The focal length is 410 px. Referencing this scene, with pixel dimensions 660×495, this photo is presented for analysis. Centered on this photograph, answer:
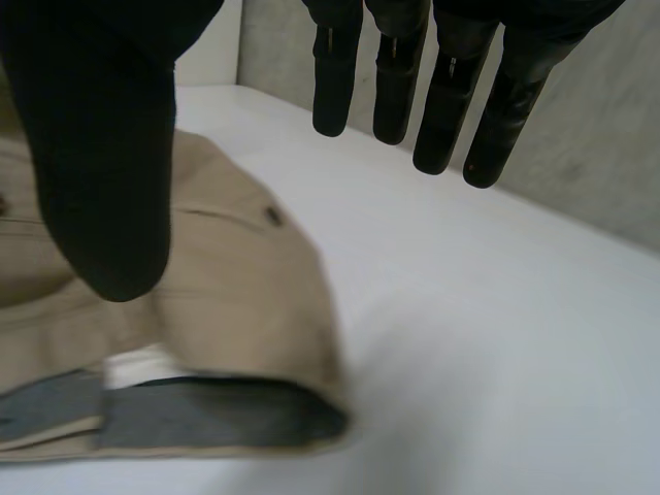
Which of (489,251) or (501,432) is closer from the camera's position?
(501,432)

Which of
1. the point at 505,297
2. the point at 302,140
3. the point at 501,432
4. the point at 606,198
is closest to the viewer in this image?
the point at 501,432

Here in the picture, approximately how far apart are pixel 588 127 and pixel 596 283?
274 mm

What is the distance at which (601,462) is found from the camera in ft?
0.85

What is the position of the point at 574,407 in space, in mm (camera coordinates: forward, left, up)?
(295, -182, -120)

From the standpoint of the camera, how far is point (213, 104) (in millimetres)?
844

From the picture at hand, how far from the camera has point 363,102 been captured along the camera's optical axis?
83.7cm

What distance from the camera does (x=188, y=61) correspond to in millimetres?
889

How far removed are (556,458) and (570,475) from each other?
11 millimetres

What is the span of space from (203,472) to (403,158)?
0.66m

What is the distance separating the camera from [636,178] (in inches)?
23.56

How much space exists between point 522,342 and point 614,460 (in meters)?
0.10

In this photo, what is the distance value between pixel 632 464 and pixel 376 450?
0.17 m

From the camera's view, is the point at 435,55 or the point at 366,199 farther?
the point at 435,55

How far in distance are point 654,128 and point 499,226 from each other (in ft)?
0.84

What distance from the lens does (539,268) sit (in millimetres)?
486

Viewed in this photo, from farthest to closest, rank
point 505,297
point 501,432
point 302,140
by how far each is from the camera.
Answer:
1. point 302,140
2. point 505,297
3. point 501,432

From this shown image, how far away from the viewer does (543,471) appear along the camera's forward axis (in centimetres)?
24.6

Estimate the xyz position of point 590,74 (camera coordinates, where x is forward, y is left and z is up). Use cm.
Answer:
(59.5, -39.0, 25.1)

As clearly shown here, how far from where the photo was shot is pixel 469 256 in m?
0.48

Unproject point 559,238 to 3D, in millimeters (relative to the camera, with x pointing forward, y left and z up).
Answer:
(586, -338, 8)

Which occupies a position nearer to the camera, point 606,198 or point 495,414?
point 495,414

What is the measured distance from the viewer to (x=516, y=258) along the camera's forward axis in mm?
500
